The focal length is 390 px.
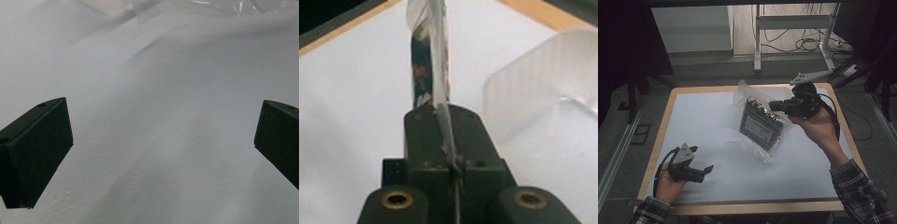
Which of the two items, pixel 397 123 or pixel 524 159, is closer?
pixel 524 159

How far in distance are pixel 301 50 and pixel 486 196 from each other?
53.1cm

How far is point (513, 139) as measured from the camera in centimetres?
41.7

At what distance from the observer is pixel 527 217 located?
0.217 feet

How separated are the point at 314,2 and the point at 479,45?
87.5 cm

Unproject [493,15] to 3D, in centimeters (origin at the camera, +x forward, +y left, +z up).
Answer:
(55.7, -6.2, 13.7)

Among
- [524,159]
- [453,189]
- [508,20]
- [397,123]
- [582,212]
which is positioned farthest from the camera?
[508,20]

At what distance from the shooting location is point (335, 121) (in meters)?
0.450

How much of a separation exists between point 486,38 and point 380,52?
0.144m

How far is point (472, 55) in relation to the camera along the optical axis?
50.4 cm

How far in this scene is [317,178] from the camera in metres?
0.402

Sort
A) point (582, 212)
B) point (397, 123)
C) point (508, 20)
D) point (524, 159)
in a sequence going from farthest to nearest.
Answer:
point (508, 20), point (397, 123), point (524, 159), point (582, 212)

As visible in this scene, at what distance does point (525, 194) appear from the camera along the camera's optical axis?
0.073 m

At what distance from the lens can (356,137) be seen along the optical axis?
17.04 inches

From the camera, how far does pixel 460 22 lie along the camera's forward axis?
1.805ft

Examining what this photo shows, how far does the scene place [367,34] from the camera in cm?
54.9

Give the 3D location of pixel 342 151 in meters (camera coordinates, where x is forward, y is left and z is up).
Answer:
(0.421, 0.118, -0.045)

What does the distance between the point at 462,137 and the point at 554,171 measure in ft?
1.053

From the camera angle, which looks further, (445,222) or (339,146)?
(339,146)

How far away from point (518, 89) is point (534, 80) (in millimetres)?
23

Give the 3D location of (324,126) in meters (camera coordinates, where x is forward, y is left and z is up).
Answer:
(0.446, 0.147, -0.018)

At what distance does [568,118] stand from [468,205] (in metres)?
0.374
